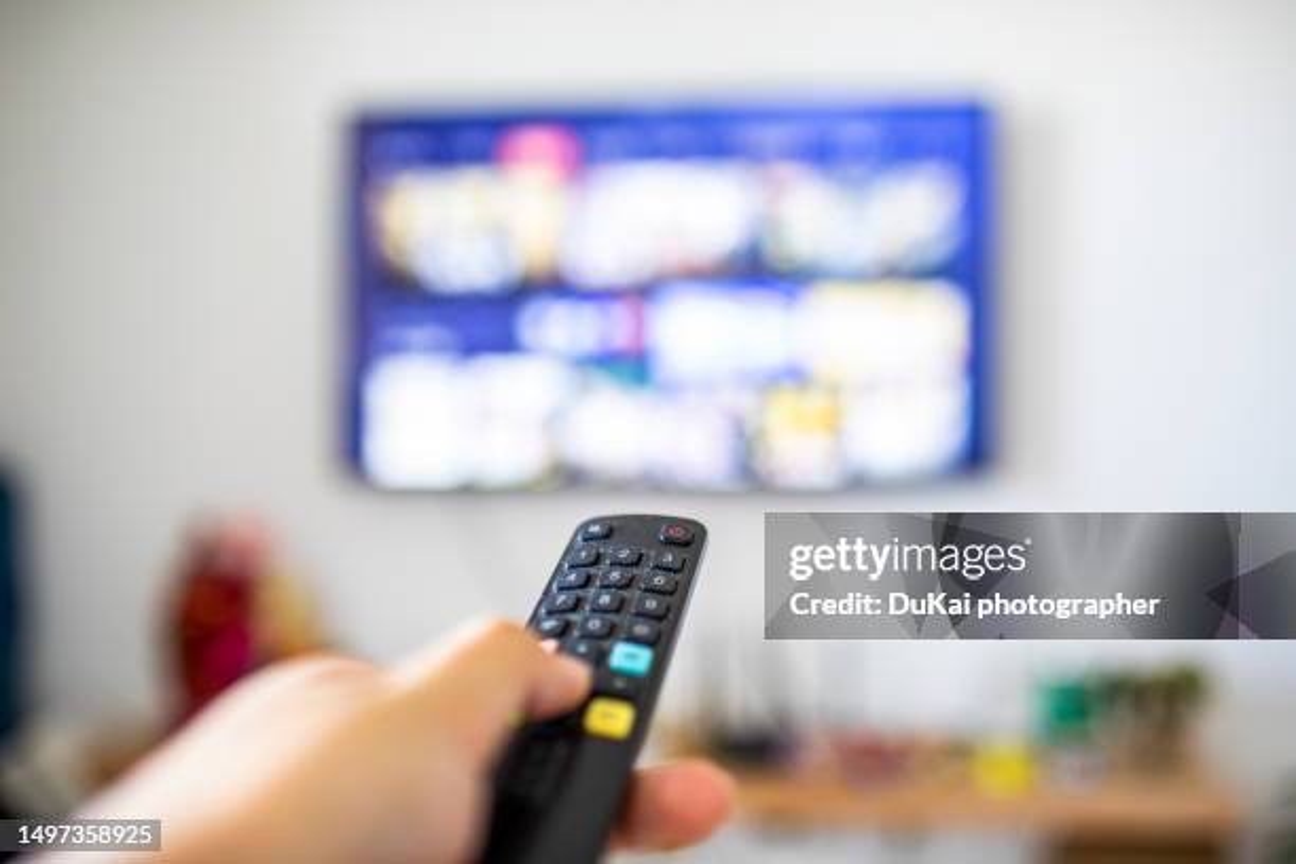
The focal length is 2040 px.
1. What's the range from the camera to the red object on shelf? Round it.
3.7 m
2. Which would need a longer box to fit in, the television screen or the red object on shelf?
The television screen
